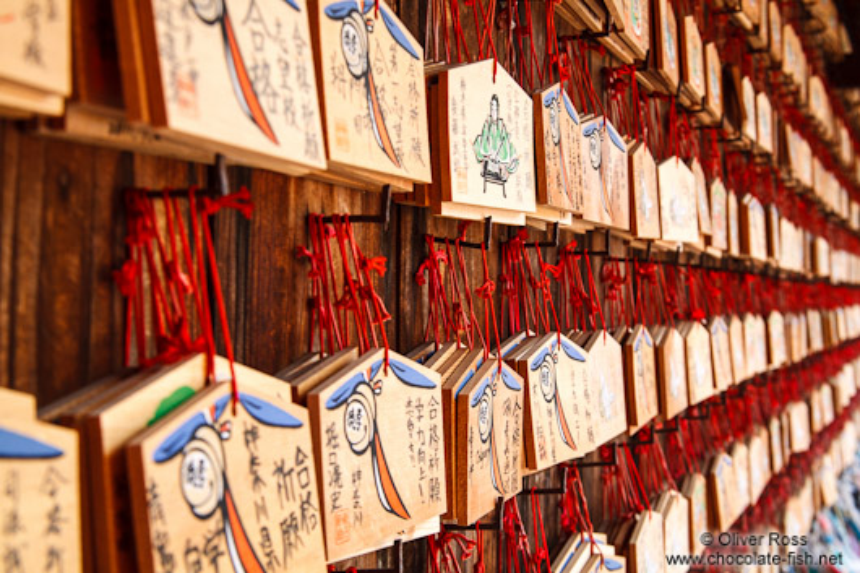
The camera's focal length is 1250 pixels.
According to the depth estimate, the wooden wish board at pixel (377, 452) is 62.9 centimetres from the camera.
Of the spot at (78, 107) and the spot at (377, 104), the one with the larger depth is the spot at (377, 104).
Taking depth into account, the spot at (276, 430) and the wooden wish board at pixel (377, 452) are 9.0 centimetres apart.
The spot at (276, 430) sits 55.2 centimetres from the camera.
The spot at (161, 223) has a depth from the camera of 55.4 centimetres.
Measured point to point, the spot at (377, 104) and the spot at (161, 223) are 13.6 centimetres apart.
